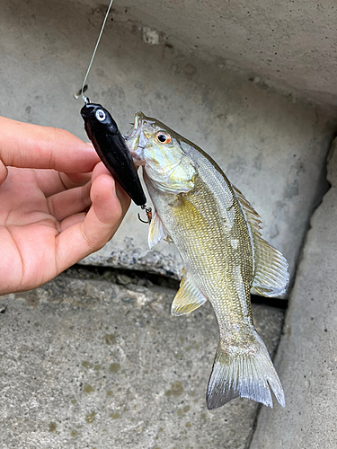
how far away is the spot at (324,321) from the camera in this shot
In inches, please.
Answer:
15.0 in
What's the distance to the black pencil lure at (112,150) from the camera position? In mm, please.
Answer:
256 mm
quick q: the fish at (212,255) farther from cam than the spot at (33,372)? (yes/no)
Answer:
No
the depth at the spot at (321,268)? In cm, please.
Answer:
39.6 cm
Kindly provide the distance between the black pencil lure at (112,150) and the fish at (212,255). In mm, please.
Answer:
84 mm
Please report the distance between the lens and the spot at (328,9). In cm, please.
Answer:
29.8 cm
